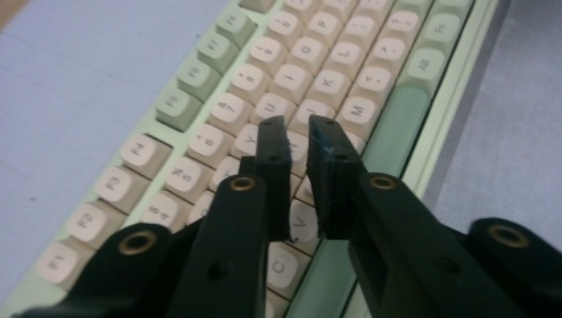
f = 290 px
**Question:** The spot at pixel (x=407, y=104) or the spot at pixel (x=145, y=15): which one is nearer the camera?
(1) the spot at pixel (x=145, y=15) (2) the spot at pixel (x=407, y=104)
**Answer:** 2

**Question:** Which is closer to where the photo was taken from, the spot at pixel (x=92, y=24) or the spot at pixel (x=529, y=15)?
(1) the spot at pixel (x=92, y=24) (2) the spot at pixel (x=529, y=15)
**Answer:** 2

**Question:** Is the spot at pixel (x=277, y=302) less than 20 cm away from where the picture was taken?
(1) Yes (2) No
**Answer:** 1

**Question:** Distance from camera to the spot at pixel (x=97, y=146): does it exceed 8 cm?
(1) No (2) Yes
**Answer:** 2

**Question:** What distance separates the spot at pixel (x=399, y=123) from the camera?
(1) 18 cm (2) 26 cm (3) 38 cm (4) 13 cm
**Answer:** 4

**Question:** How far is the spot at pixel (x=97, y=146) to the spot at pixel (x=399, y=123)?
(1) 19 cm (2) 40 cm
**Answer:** 1

